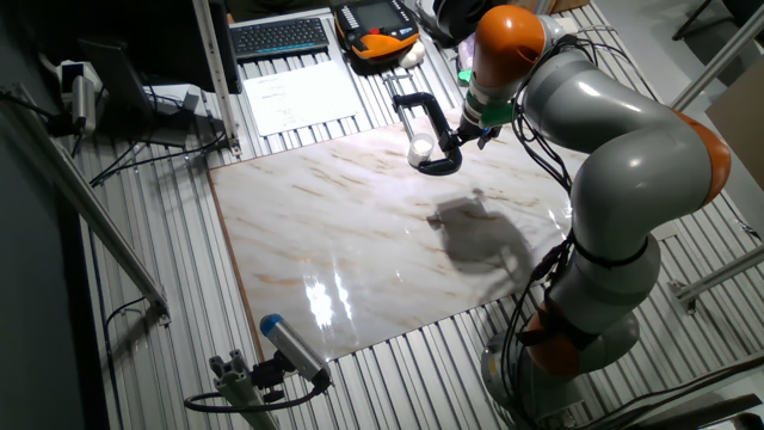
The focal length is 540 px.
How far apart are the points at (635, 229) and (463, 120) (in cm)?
55.7
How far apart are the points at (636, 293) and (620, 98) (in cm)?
29.9
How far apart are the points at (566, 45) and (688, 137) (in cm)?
33.3
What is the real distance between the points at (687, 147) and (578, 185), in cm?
14.1
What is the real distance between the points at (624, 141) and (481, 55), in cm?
36.6
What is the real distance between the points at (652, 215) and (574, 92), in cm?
22.7
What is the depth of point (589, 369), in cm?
95.5
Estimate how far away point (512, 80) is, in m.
1.024
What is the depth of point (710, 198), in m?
0.732
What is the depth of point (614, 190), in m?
0.703
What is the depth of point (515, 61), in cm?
97.4
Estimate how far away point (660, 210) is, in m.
0.709
